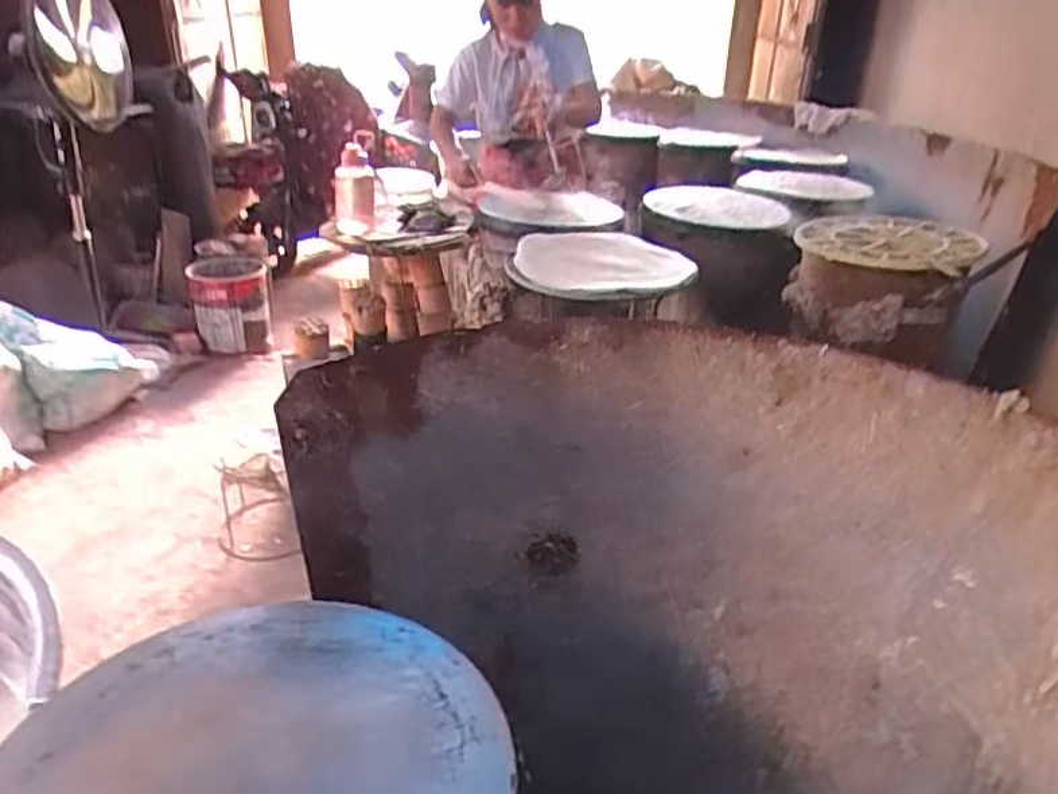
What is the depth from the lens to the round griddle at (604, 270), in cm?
154.8
